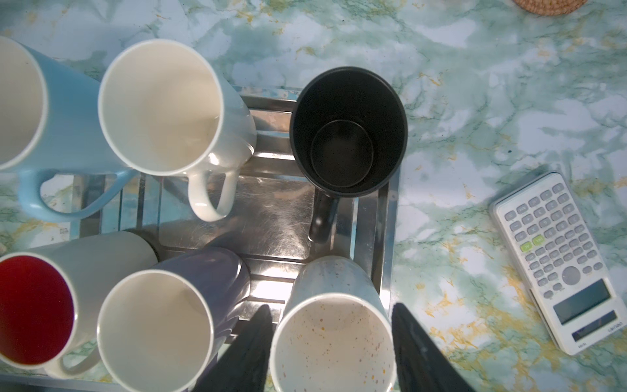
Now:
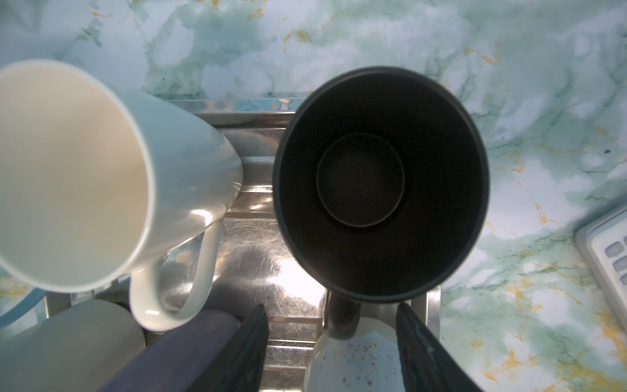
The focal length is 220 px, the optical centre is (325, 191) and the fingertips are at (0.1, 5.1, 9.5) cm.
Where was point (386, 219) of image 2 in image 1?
[358, 183]
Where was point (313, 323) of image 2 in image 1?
[298, 263]
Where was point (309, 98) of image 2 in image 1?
[313, 80]
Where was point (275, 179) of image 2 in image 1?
[291, 134]
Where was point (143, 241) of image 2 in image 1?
[204, 156]
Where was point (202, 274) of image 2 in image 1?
[226, 199]
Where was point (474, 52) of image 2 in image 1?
[425, 75]
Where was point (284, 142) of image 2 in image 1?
[294, 111]
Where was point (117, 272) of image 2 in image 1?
[182, 169]
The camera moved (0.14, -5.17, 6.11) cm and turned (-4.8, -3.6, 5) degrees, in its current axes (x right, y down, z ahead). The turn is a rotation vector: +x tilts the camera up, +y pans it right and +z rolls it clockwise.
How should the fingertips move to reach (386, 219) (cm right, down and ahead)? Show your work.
Match in image 1: (358, 183)
Lens distortion: small
With the camera's turn undone = (358, 183) rotated by (4.8, 3.6, -5) degrees = (371, 161)
Shift in y = 161 - 219 = -58 px
Pixels from centre = 161 - 191 = -30 px
Depth = (focal length * move down - pixels from centre * move ahead) / shift = (220 * (-5.17) - (-30) * 6.11) / (-58) = (-1137.4 - (-183.3)) / (-58) = -954.1 / (-58) = 16.4 cm
Right of the camera = (x - centre x) * depth / focal length = (386 - 325) * 16.4 / 220 = 4.5 cm
Down from the camera = (y - centre y) * depth / focal length = (219 - 191) * 16.4 / 220 = 2.1 cm
From the fingertips = (right, down, depth) - fingertips = (4.5, 2.1, 16.4) - (0.1, 5.1, 9.5) = (4.4, -3.0, 6.9) cm
Is that point where the fingertips would close? no
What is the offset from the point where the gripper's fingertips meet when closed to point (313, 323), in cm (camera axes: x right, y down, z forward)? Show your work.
Match in image 1: (298, 263)
Lens distortion: small
With the camera's turn undone = (298, 263) rotated by (4.8, 3.6, -5) degrees = (318, 244)
Shift in y = 244 - 323 = -79 px
Pixels from centre = 244 - 191 = 53 px
Depth = (focal length * move down - pixels from centre * move ahead) / shift = (220 * (-5.17) - 53 * 6.11) / (-79) = (-1137.4 - 323.83) / (-79) = -1461.23 / (-79) = 18.5 cm
Right of the camera: about -1.0 cm
Down from the camera: about 10.4 cm
From the fingertips = (right, down, depth) - fingertips = (-1.0, 10.4, 18.5) - (0.1, 5.1, 9.5) = (-1.1, 5.3, 9.0) cm
Is that point where the fingertips would close? no
